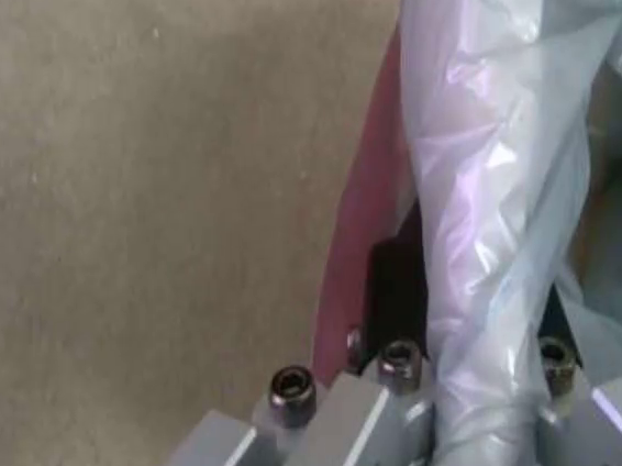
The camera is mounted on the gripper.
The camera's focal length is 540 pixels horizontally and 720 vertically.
(1) does pixel 235,334 exceed 60 cm in distance from the camera
Solution: No.
(2) Estimate the camera's range to pixel 331,177. (in cm)
Solution: About 33.1 cm.
(3) Depth estimate for pixel 92,45, please. (in cm)
Solution: About 32.9 cm.
(4) What's the distance from my viewpoint to pixel 9,209, in cm?
Solution: About 29.3 cm.
(5) What is the distance between pixel 92,45 and pixel 341,98, measured point to point, in cm?
Solution: About 14.5 cm.
(6) What's the depth of pixel 341,98 in this frame, in cm?
Solution: About 34.8 cm.
(7) I'd like the distance from the camera to pixel 50,193. (in cm)
Solution: About 29.9 cm.
